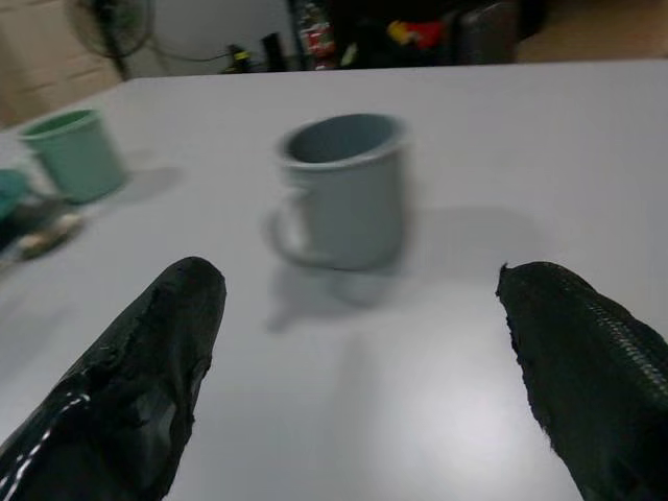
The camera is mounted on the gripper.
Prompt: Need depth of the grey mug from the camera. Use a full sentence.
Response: The camera's distance to the grey mug comes out to 24.0 cm.

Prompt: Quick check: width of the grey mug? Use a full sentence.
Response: To fit around the grey mug, the fingers should spread 7.7 cm.

